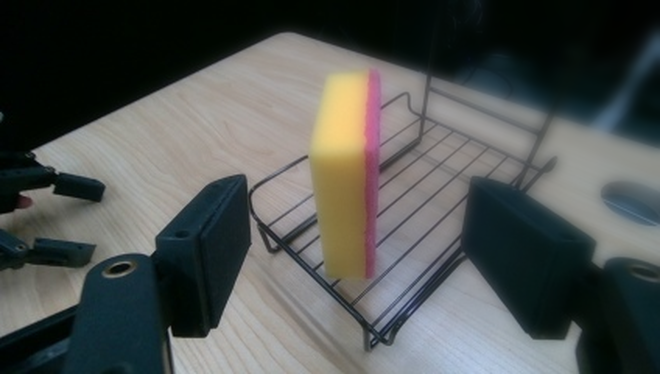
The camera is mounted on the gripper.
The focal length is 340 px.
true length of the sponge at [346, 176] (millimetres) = 120
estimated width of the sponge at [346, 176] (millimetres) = 29
